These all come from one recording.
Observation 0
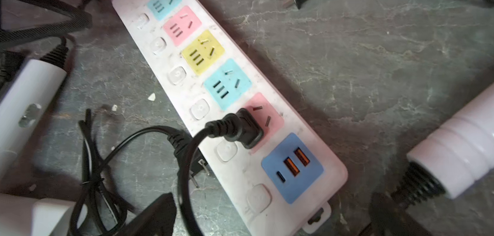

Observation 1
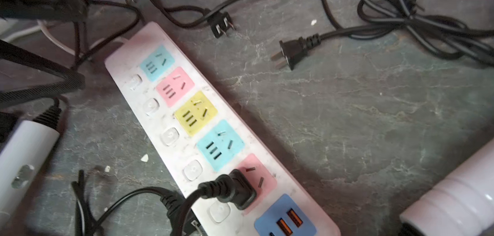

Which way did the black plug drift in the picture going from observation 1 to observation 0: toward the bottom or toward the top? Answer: Toward the top.
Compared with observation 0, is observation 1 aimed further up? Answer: Yes.
